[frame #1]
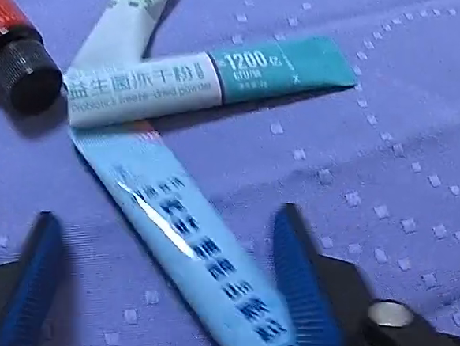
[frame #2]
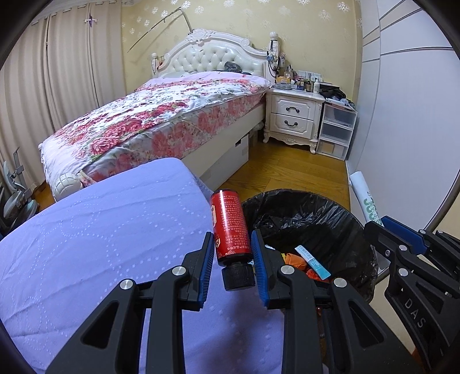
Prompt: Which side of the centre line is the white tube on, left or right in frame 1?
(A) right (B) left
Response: B

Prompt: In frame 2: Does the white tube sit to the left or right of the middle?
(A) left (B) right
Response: B

